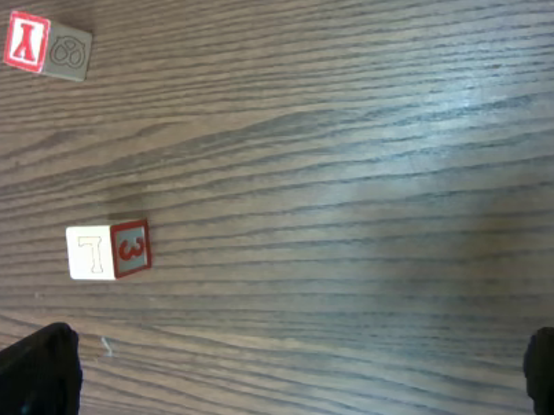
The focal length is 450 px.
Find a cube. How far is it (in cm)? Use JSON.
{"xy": [107, 248], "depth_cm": 23.3}
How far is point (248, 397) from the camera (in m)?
0.247
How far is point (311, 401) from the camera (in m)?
0.234
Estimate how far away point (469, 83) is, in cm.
20.0
